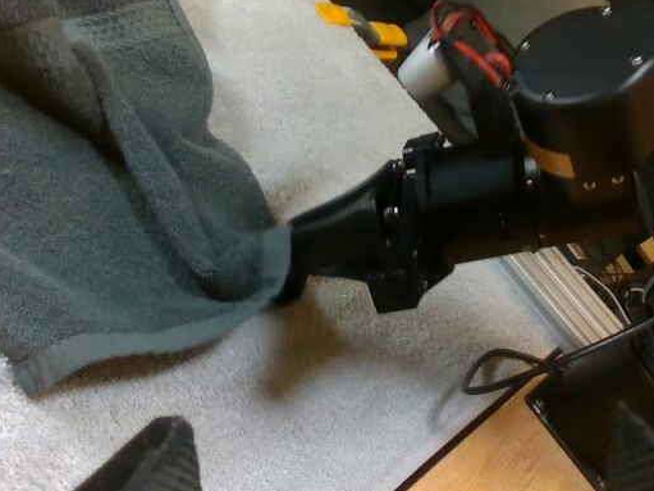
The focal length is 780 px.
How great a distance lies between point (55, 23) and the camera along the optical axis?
0.411 metres

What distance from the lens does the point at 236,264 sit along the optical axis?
40.6cm

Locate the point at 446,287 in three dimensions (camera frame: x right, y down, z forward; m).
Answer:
(0.078, 0.028, 0.507)

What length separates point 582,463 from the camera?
0.453 m

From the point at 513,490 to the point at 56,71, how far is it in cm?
32.5

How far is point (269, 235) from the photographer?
0.423 metres

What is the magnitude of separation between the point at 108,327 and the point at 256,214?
0.409 feet

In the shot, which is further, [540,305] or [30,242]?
[540,305]

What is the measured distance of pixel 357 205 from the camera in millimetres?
367

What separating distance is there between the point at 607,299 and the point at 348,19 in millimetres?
438

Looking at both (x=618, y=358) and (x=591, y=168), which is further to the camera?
(x=618, y=358)

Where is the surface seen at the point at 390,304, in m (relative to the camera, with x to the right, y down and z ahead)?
(0.029, 0.027, 0.354)

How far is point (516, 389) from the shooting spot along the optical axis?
18.65 inches

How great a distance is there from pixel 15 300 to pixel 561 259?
383 millimetres

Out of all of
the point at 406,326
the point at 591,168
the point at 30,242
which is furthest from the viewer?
the point at 406,326

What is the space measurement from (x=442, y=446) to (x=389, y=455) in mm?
36

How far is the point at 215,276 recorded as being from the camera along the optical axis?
1.311ft

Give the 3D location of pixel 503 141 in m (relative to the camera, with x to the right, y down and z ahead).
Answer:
(0.077, -0.045, 0.339)

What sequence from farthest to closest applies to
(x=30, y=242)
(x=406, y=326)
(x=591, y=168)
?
1. (x=406, y=326)
2. (x=30, y=242)
3. (x=591, y=168)

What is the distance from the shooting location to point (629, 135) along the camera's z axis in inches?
11.06

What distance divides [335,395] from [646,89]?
0.213 m

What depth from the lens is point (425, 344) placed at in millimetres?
459

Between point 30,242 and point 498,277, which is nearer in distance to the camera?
point 30,242
